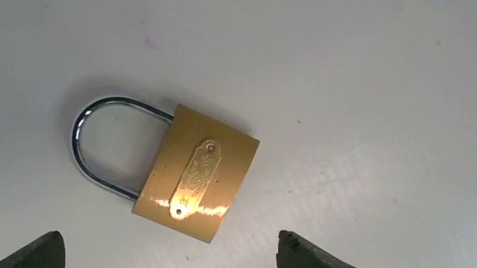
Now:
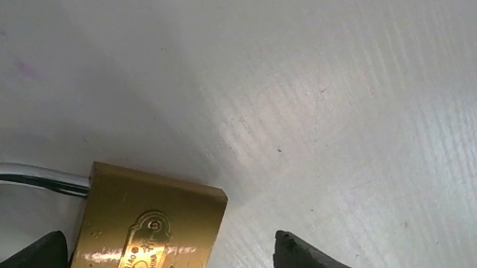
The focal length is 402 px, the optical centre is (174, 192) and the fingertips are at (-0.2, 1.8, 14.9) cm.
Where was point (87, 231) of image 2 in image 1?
[168, 142]
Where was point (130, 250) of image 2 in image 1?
[192, 162]
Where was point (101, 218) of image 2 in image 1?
[178, 136]
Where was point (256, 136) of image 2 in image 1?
[284, 108]
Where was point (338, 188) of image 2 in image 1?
[341, 158]
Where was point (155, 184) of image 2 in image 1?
[214, 120]
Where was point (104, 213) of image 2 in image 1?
[180, 132]
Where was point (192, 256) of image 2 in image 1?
[232, 176]
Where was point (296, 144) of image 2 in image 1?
[312, 119]
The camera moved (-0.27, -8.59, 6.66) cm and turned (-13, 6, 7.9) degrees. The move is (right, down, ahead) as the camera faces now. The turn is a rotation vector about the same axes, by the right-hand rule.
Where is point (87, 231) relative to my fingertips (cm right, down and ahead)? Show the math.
In image 1: (168, 142)
Lens distortion: small
With the camera's turn undone = (168, 142) rotated by (13, -6, -7.9) degrees = (110, 49)
Shift in y = 49 - 231 = -182 px
Pixels from centre = 49 - 192 = -143 px
Depth = (focal length * move down - pixels from centre * move ahead) / shift = (402 * (-8.59) - (-143) * 6.66) / (-182) = (-3453.18 - (-952.38)) / (-182) = -2500.8 / (-182) = 13.7 cm
Right of the camera = (x - centre x) * depth / focal length = (87 - 174) * 13.7 / 402 = -3.0 cm
Down from the camera = (y - centre y) * depth / focal length = (231 - 192) * 13.7 / 402 = 1.3 cm
Offset = (right, down, depth) - fingertips = (-3.0, 1.3, 13.7) - (-0.2, 1.8, 14.9) = (-2.8, -0.5, -1.2) cm
If I closed now, would that point be between the fingertips? maybe
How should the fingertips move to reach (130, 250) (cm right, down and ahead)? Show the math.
In image 1: (192, 162)
Lens distortion: small
With the camera's turn undone = (192, 162) rotated by (13, -6, -7.9) degrees = (139, 68)
Shift in y = 68 - 250 = -182 px
Pixels from centre = 68 - 192 = -124 px
Depth = (focal length * move down - pixels from centre * move ahead) / shift = (402 * (-8.59) - (-124) * 6.66) / (-182) = (-3453.18 - (-825.84)) / (-182) = -2627.34 / (-182) = 14.4 cm
Right of the camera = (x - centre x) * depth / focal length = (130 - 174) * 14.4 / 402 = -1.6 cm
Down from the camera = (y - centre y) * depth / focal length = (250 - 192) * 14.4 / 402 = 2.1 cm
Offset = (right, down, depth) - fingertips = (-1.6, 2.1, 14.4) - (-0.2, 1.8, 14.9) = (-1.4, 0.3, -0.5) cm
If I closed now, would that point be between the fingertips? yes
